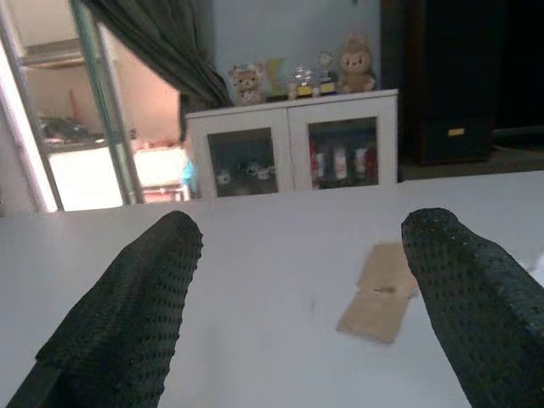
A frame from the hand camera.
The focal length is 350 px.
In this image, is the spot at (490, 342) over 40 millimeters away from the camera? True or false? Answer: true
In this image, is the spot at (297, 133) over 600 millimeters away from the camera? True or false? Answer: true
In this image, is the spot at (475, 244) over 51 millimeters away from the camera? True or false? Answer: true
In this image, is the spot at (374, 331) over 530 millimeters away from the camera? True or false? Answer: false
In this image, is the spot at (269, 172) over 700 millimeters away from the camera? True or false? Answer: true
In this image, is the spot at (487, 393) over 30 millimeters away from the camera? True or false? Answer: true
